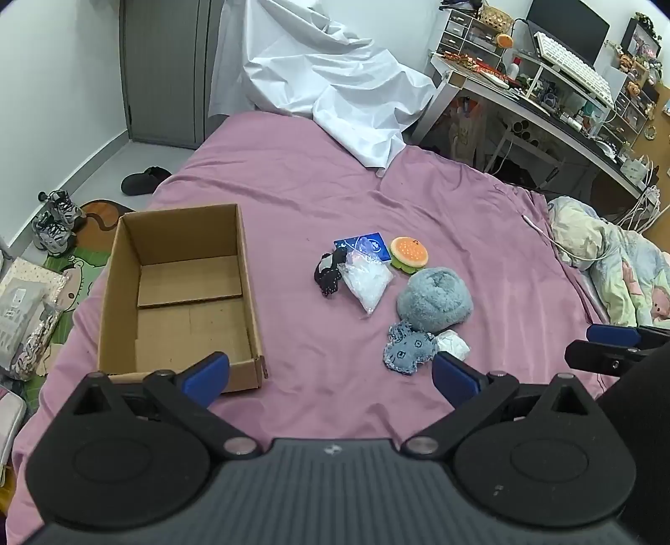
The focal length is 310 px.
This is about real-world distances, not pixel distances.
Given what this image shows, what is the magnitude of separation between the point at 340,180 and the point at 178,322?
40.1 centimetres

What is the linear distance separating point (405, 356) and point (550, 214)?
667mm

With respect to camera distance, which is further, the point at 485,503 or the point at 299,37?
the point at 299,37

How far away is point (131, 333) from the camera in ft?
1.041

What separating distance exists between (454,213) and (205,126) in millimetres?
1280

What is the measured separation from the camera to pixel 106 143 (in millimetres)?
1197

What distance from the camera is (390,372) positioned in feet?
1.189

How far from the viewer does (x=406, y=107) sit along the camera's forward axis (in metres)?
0.786

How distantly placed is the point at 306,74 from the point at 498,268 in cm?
73.7

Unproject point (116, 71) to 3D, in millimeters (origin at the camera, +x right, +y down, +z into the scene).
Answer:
(-1078, -1042, 1014)

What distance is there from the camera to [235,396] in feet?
1.036

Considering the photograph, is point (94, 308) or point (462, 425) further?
point (94, 308)

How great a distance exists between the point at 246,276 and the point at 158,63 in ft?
4.781

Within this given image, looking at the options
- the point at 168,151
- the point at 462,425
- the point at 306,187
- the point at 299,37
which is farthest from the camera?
the point at 168,151

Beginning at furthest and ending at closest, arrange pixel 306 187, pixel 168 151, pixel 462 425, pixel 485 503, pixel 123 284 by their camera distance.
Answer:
pixel 168 151, pixel 306 187, pixel 123 284, pixel 462 425, pixel 485 503

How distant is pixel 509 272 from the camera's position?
0.528 m

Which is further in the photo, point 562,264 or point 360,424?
point 562,264

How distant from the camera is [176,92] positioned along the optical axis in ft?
3.822

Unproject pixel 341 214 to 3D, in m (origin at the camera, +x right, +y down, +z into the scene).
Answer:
(0.016, -0.110, 0.523)

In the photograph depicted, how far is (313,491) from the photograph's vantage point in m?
0.044

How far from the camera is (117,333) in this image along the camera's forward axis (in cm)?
27.7

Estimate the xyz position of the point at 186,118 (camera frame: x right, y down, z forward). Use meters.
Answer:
(-0.718, -0.794, 1.276)

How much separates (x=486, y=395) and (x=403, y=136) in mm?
890
